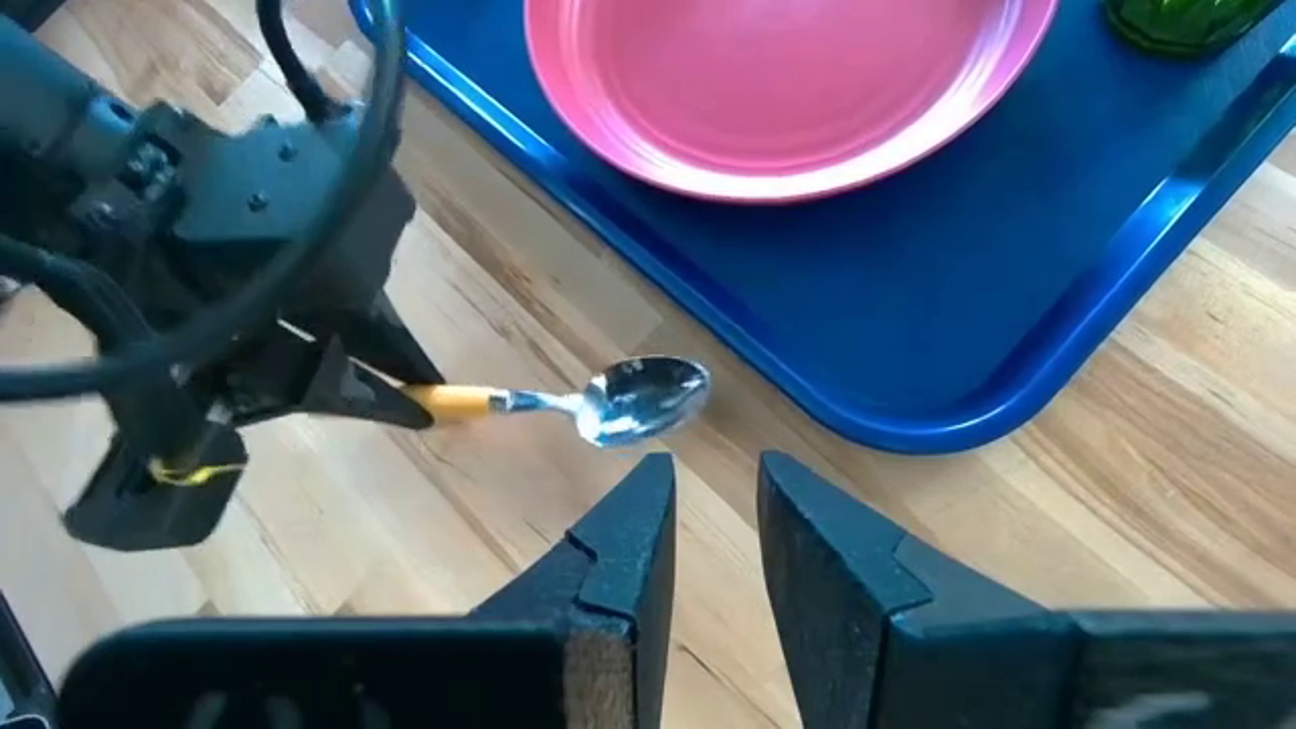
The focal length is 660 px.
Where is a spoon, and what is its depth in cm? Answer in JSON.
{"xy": [640, 397], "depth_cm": 27.0}
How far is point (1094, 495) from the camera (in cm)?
26.6
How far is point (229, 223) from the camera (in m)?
0.185
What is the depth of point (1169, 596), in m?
0.253
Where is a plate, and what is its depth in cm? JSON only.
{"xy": [750, 100], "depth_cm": 32.6}
